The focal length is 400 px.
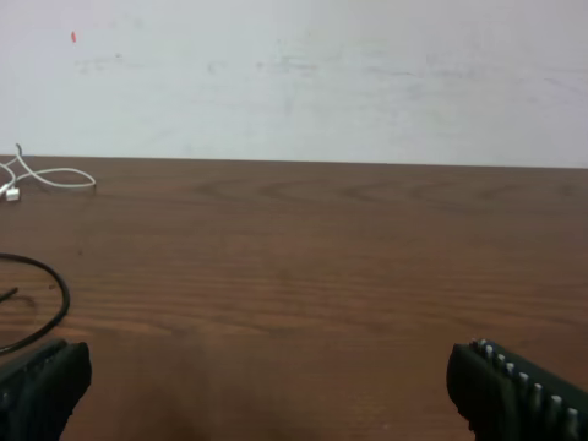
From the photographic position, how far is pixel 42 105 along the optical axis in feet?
1.770

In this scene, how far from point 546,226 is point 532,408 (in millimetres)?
517

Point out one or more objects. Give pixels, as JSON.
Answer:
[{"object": "white cable", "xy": [6, 194]}]

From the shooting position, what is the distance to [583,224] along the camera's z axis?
525mm

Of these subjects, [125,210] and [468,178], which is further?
[468,178]

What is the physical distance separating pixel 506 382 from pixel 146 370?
257 millimetres

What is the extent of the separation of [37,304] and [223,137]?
1.153 feet

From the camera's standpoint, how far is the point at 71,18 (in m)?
0.495

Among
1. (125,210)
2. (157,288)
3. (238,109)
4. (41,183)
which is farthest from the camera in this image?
(238,109)

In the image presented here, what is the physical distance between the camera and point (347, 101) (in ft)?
1.931

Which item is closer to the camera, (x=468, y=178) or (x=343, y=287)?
(x=343, y=287)

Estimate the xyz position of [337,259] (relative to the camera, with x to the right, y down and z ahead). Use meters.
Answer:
(0.044, 0.040, 0.414)

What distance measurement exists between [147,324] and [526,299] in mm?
345

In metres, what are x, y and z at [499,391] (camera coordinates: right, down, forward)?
(0.042, 0.035, 0.082)

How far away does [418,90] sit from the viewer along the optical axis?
23.37 inches

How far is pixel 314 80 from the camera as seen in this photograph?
568 mm

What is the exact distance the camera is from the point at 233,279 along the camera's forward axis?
37.0 centimetres

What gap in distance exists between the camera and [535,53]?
589 mm
